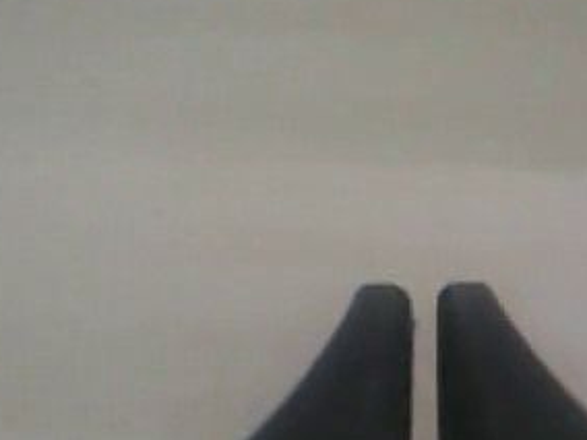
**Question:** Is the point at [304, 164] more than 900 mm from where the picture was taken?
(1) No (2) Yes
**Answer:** (1)

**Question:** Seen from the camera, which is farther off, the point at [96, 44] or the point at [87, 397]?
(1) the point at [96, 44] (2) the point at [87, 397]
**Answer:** (1)

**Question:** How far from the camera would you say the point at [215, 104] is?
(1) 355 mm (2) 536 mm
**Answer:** (2)

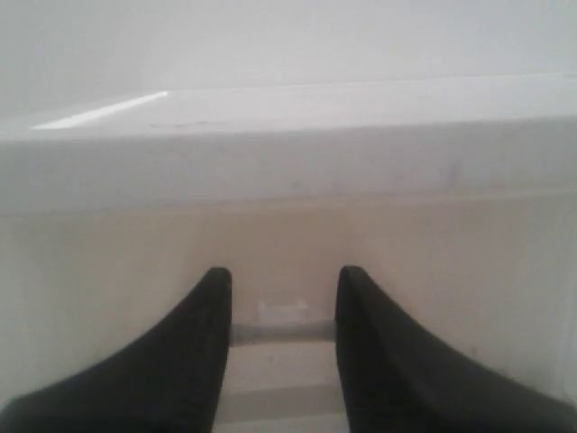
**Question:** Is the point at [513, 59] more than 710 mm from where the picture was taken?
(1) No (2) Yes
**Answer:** (1)

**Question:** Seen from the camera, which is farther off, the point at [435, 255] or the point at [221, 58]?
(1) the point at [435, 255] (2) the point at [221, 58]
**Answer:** (2)

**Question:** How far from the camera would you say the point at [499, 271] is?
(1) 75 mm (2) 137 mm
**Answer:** (2)

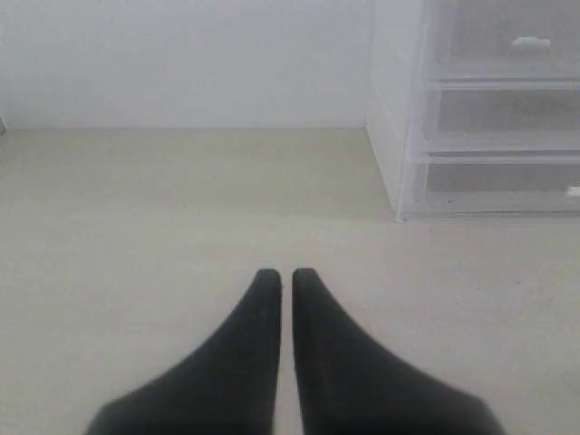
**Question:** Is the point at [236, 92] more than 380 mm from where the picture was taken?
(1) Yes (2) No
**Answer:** (1)

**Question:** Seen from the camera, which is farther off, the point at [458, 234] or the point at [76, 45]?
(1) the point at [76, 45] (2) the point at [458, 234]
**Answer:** (1)

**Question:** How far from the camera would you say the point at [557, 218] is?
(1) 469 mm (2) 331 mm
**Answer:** (1)

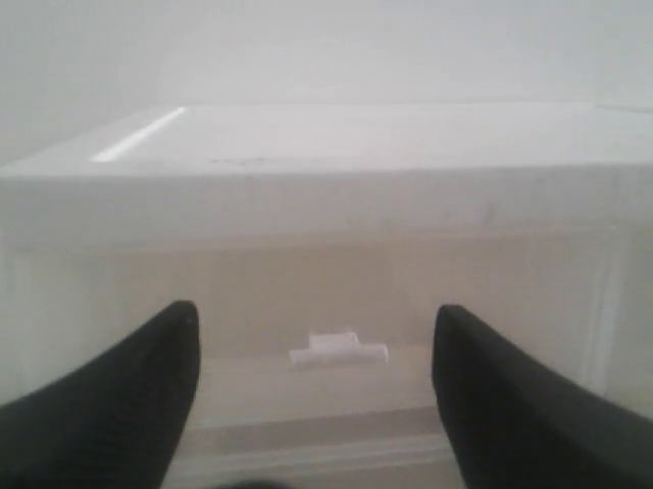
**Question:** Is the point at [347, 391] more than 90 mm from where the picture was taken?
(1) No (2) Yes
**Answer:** (2)

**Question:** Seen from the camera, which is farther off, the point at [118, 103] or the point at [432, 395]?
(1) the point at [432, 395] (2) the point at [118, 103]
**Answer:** (2)

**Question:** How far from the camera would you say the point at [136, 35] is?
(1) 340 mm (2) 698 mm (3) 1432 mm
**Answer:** (1)

